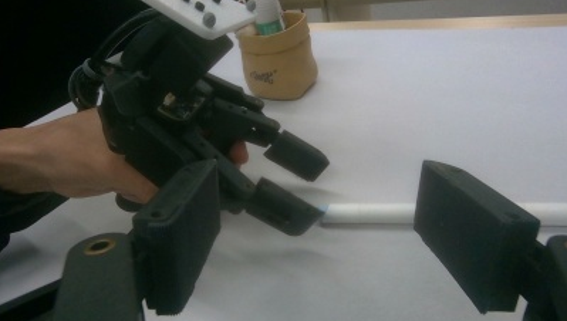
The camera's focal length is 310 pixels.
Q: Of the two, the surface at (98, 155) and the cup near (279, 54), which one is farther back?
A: Of the surface at (98, 155) and the cup near (279, 54), the one sitting further away is the cup near (279, 54).
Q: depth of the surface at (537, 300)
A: The distance from the camera to the surface at (537, 300) comes out to 6.1 cm.
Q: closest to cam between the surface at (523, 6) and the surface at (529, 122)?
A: Out of the surface at (523, 6) and the surface at (529, 122), closest to the camera is the surface at (529, 122).
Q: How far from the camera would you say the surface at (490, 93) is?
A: The distance from the camera to the surface at (490, 93) comes out to 27.7 cm.
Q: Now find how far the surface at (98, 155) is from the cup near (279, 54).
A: A string stretched from the cup near (279, 54) to the surface at (98, 155) would measure 19.7 cm.
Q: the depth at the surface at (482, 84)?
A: Relative to the camera, the surface at (482, 84) sits at a depth of 29.0 cm.
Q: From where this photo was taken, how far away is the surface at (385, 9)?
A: In this image, the depth of the surface at (385, 9) is roughly 166.0 cm.
